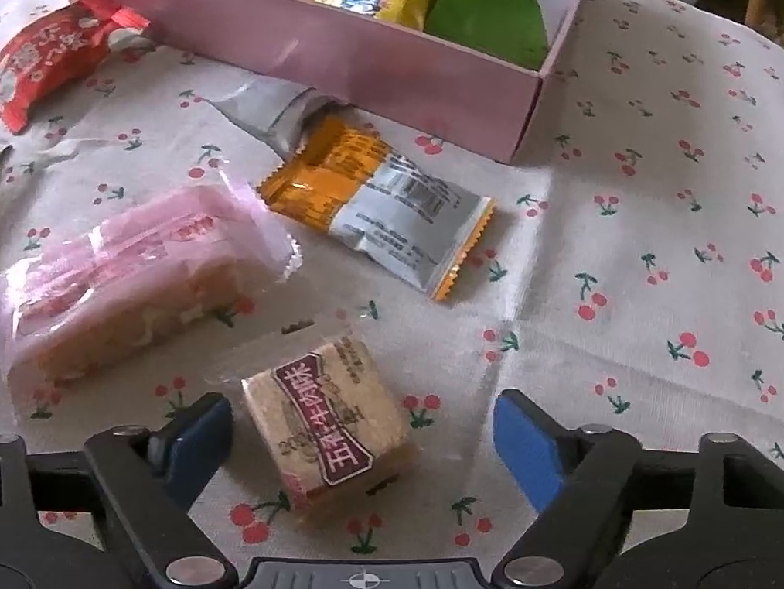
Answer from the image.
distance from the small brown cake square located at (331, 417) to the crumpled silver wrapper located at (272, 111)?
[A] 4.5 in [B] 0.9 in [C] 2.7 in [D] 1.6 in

A

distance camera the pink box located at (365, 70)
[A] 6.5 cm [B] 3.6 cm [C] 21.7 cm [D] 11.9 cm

C

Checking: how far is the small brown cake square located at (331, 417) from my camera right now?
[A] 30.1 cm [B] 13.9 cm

B

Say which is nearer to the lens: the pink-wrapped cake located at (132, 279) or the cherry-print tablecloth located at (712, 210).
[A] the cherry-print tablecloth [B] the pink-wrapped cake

B

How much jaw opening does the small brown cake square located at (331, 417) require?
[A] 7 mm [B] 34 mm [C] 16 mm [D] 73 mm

B

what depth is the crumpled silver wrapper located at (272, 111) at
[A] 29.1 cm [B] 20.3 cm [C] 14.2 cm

B

